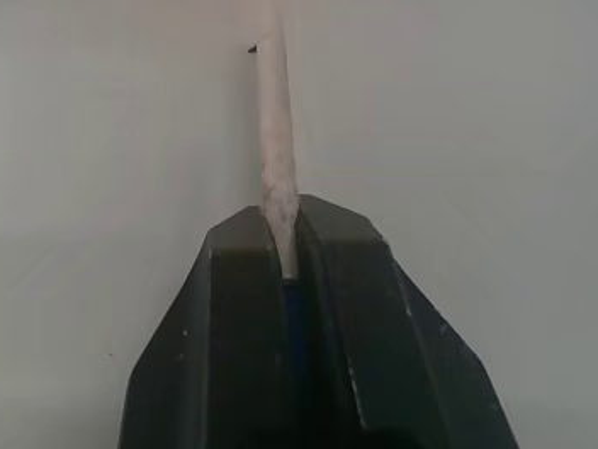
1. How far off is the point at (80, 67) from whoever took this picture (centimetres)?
11.8 cm
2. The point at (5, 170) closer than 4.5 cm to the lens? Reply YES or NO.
NO
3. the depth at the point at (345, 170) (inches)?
4.4 in
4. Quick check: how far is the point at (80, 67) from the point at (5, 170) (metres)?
0.024 m
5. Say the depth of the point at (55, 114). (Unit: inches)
4.5 in
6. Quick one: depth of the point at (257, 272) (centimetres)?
7.4 cm
